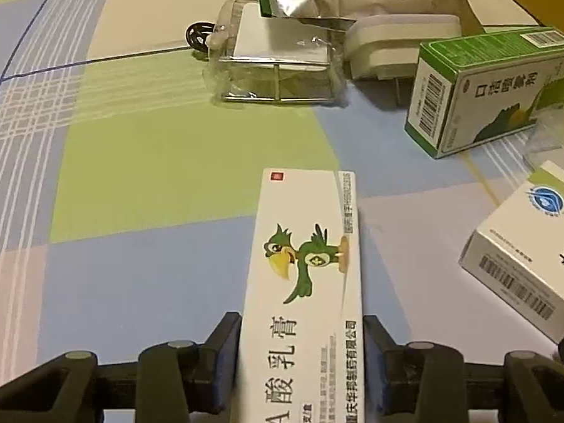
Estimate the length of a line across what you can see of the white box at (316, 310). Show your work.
Actual span ≈ 3.9 cm
Endpoints: (243, 309), (361, 312)
Span in pixels = √((361 − 243)² + (312 − 309)²) = 118 px
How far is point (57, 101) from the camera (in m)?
0.261
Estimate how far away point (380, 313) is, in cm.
18.1
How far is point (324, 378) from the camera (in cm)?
13.8
